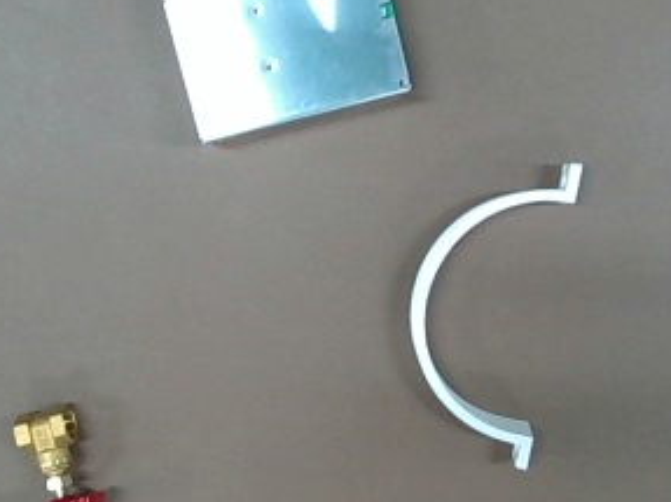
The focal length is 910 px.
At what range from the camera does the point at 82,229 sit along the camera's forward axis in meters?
0.591

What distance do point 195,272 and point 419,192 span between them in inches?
6.09

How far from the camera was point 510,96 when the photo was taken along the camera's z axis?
0.582 metres

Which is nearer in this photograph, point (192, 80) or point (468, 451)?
point (192, 80)

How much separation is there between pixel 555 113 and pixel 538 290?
0.115 metres

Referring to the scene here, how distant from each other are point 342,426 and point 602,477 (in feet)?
0.592

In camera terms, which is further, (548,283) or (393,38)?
(548,283)

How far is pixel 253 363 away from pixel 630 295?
0.253 m

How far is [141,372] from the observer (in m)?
0.601

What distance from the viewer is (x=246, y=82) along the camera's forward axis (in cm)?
54.3

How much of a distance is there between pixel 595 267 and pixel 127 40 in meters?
0.334

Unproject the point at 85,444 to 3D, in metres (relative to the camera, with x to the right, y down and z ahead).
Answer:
(-0.168, 0.131, 0.606)

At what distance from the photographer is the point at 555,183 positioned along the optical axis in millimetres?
587

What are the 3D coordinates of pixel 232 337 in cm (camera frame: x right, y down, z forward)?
(-6.8, 5.7, 59.8)

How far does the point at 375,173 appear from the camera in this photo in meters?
0.587

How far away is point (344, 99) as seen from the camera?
544 mm

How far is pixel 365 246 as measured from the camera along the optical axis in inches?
23.30

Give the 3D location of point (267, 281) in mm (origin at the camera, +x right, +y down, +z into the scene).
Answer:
(-44, 20, 594)

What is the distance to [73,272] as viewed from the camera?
1.948 ft

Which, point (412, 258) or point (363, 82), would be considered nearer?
point (363, 82)

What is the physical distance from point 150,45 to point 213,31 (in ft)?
0.196
